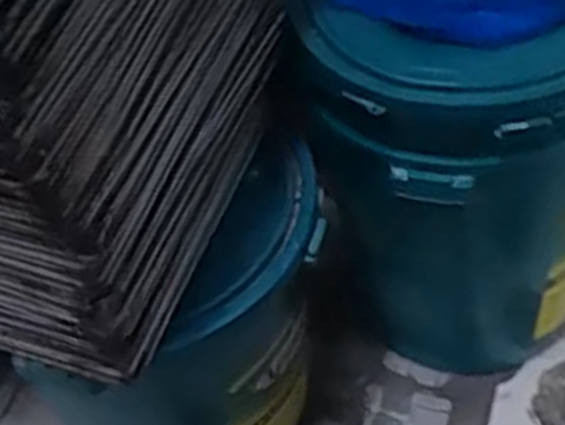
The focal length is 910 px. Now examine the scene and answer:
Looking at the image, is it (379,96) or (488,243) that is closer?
(379,96)

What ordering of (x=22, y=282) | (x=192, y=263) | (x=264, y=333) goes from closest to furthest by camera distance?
1. (x=22, y=282)
2. (x=192, y=263)
3. (x=264, y=333)

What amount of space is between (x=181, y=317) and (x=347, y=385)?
1.861 feet

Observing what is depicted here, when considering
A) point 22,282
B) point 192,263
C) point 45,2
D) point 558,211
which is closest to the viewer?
point 45,2

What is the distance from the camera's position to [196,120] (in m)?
0.938

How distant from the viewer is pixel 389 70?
3.642ft

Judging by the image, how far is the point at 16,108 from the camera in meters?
0.640

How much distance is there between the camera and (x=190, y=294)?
39.96 inches

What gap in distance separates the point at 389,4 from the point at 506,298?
0.519 m

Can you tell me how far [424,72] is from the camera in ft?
3.611

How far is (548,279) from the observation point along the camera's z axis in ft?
4.313

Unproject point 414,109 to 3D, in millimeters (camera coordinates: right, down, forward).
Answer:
(158, -122, 1094)

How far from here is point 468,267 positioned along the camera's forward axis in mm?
1389

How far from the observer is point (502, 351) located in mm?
1458

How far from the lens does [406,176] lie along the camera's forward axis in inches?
42.54

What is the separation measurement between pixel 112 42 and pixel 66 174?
11.8 centimetres

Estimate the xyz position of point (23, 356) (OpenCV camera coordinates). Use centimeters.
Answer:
(-27.8, 15.5, 97.4)

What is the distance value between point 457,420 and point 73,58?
0.970 meters

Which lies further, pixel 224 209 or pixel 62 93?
pixel 224 209

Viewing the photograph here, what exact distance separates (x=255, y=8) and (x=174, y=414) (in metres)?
0.586

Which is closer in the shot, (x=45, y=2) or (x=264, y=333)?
(x=45, y=2)

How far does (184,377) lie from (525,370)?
582 mm

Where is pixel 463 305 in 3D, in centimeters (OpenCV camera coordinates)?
(28.3, 14.6, 142.7)
